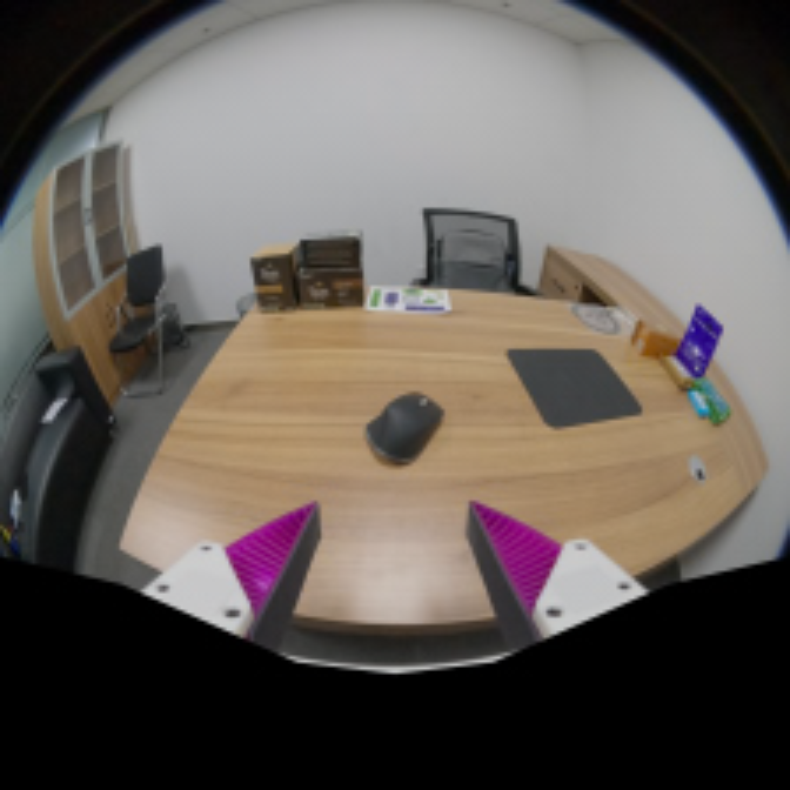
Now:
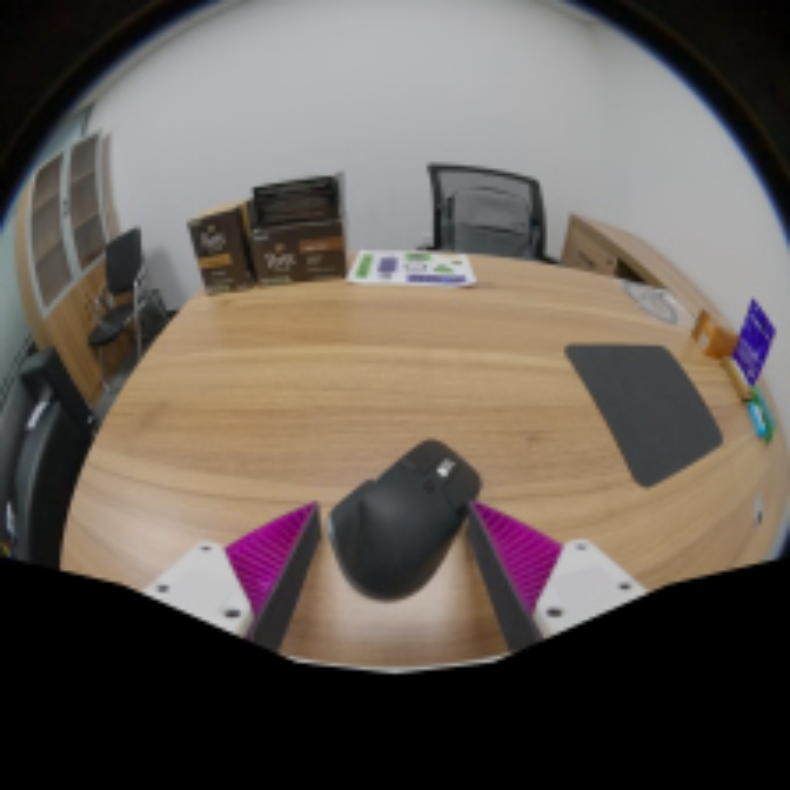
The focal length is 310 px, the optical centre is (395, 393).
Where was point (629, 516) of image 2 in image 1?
[540, 441]
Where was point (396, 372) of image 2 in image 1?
[398, 363]
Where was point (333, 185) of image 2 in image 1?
[357, 243]
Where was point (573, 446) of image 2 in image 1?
[502, 402]
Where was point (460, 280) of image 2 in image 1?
[440, 309]
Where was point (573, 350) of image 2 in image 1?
[512, 353]
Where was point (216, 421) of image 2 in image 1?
[290, 388]
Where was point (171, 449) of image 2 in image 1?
[257, 404]
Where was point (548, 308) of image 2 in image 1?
[501, 327]
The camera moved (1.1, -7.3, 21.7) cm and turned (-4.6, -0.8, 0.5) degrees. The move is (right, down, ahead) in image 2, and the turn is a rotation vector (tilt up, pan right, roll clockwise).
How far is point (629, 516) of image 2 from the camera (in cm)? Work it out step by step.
In image 1: (540, 441)
Lens distortion: too large to triangulate
Depth by eye ≈ 19.4 cm
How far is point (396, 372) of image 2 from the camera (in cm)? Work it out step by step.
In image 1: (398, 363)
Lens distortion: small
Corrected for the turn = (398, 363) rotated by (4.6, 0.8, -0.5) degrees = (402, 338)
Parallax in y = 338 − 372 = -34 px
Pixels from centre = 338 − 393 = -55 px
Depth = (focal length × move down − pixels from centre × move ahead) ÷ parallax = (310 × (-7.3) − (-55) × 21.7) ÷ (-34) = (-2263 − (-1193.5)) ÷ (-34) = -1069.5 ÷ (-34) = 31.5 cm
